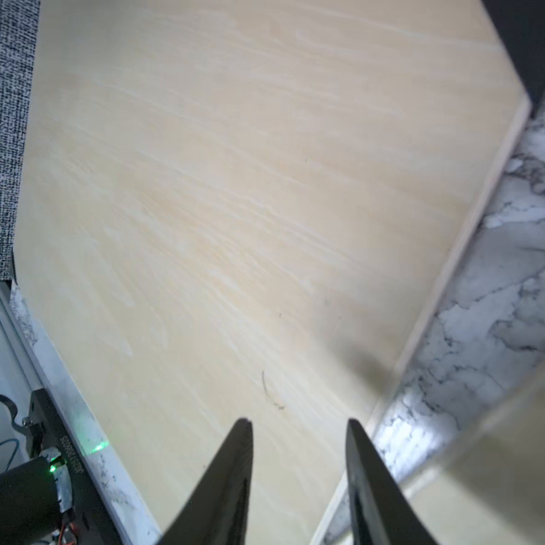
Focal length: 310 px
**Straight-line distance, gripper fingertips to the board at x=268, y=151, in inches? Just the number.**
4.7

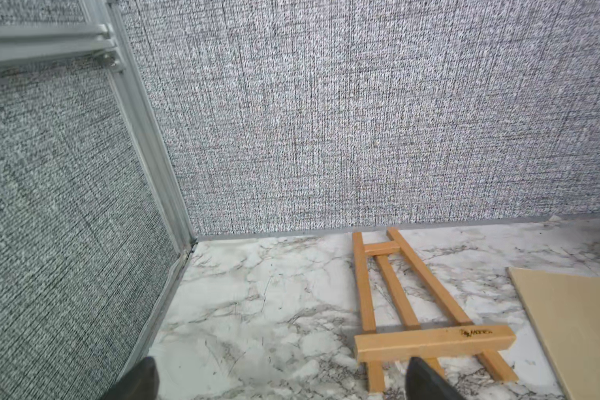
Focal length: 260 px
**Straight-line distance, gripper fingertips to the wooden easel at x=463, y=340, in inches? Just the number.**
12.9

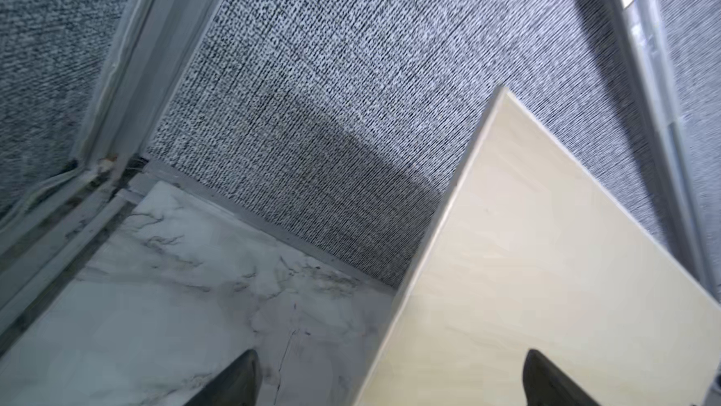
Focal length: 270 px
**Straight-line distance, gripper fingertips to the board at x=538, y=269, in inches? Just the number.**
4.5

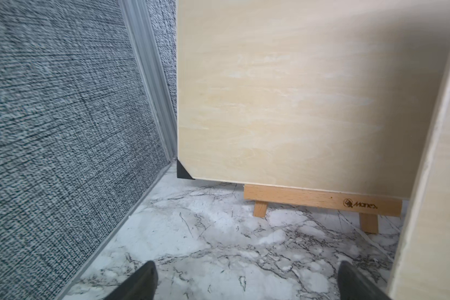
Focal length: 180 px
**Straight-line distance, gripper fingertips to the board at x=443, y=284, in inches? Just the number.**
5.6

